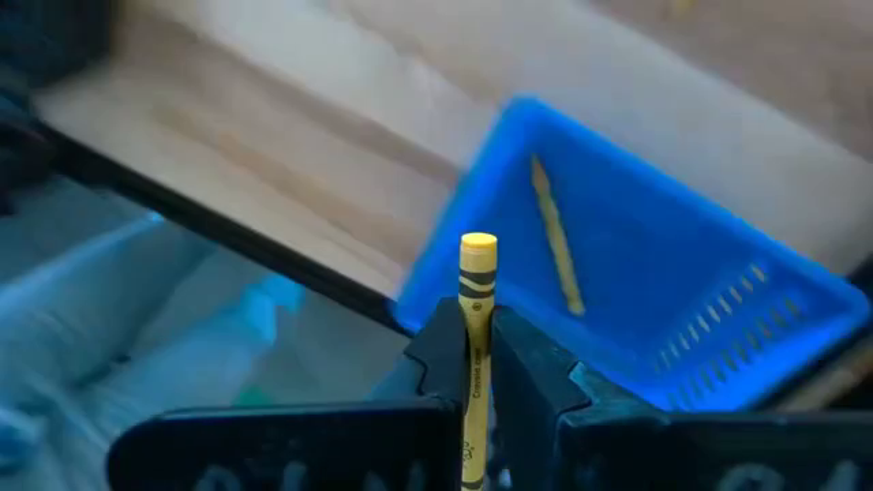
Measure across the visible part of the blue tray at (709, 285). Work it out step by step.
Actual span ≈ 16.9 cm
Edge pixels: (451, 201), (772, 389)
Span in the image = √((772 - 451)² + (389 - 201)²) = 372 px
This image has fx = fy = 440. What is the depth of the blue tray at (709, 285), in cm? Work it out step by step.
Depth = focal length × actual span / span in the image = 440 × 16.9 / 372 = 20.0 cm
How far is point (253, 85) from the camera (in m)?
0.223
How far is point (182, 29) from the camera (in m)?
0.216
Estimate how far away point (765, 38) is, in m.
0.175
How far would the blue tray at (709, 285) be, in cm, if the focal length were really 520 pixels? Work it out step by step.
Depth = focal length × actual span / span in the image = 520 × 16.9 / 372 = 23.6 cm
